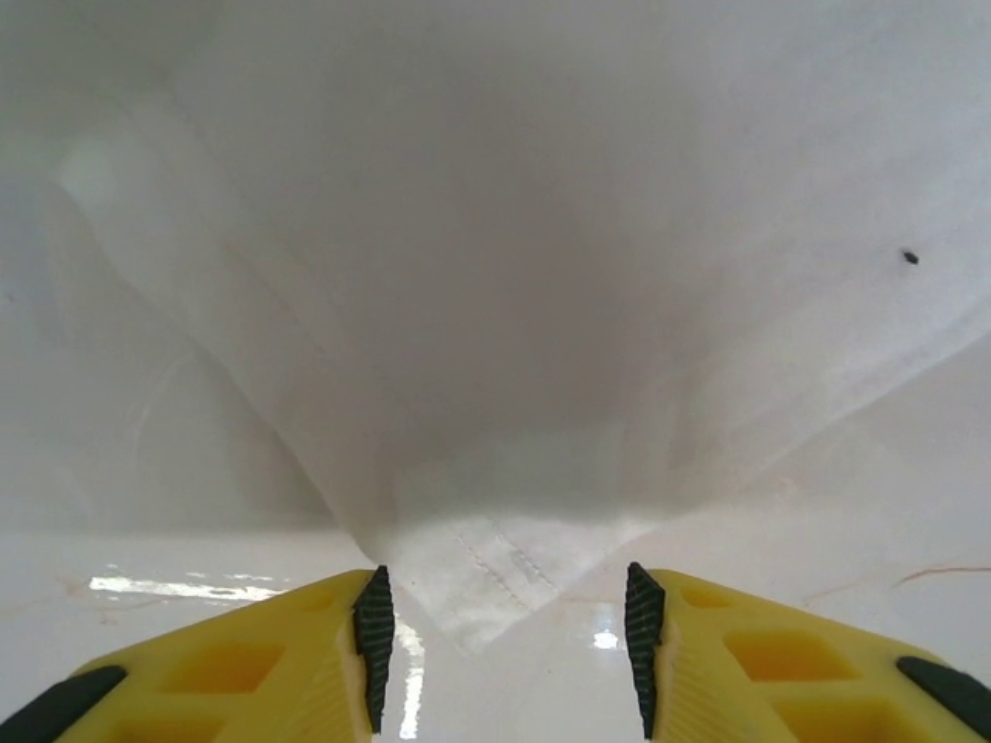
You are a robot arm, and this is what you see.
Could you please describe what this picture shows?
A thin white cloth with a stitched corner lies on a glossy, pale surface, with the two yellow and black fingers of a gripper reaching in from the bottom.
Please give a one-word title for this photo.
Cloth
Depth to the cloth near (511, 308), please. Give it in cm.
That's 9.0 cm.
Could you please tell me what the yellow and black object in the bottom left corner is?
It is one of the gripper's fingers.
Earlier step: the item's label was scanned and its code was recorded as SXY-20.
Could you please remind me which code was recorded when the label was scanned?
SXY-20
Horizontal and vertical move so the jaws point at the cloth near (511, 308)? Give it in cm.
The offset is 0.1 cm to the right and 4.1 cm up.
